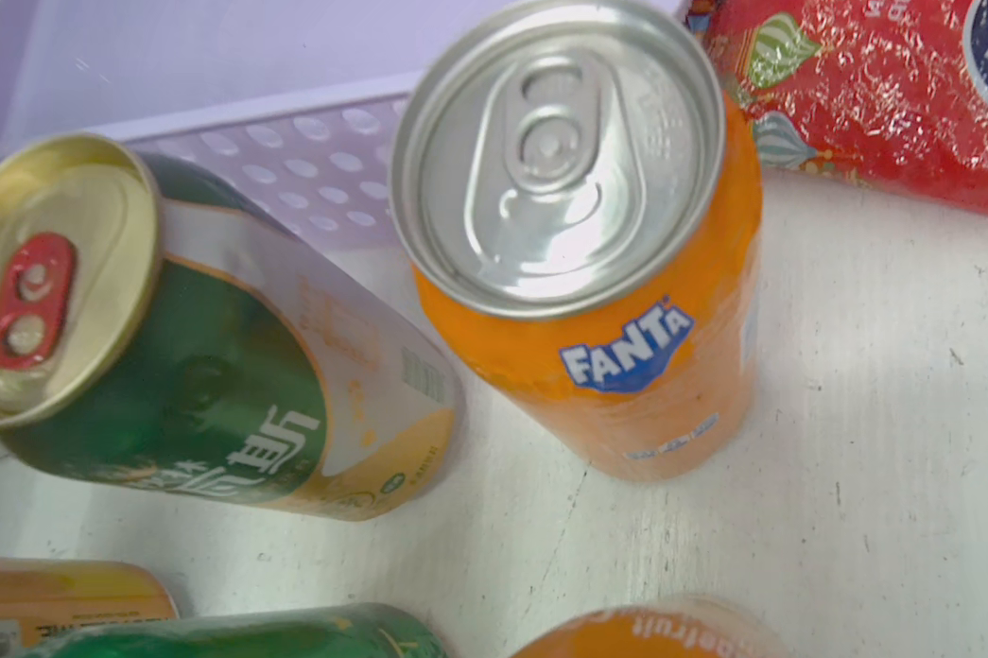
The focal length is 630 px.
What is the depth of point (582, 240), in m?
0.098
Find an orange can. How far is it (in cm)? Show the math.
Pixel: (578, 189)
Opposite edges: (398, 228), (756, 241)
Size in pixels = sqrt((756 - 398)^2 + (241 - 228)^2) = 358 px
Real size: about 5.8 cm
Depth = focal length * real size / size in pixels = 630 * 5.8 / 358 = 10.2 cm
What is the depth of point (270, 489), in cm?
15.1
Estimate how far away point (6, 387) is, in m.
0.113
